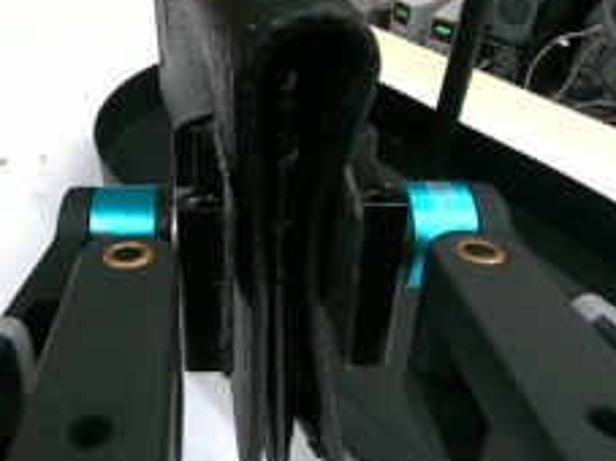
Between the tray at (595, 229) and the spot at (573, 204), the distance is 1.3 centimeters.
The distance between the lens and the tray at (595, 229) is 27.6 centimeters.
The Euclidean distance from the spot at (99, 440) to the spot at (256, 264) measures 4.3 centimeters.
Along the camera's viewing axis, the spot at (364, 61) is 7.7 centimeters out.
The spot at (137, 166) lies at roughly 31.0 centimeters from the camera.
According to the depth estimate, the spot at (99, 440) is 5.2 centimeters from the camera.
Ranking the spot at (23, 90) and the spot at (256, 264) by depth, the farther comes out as the spot at (23, 90).
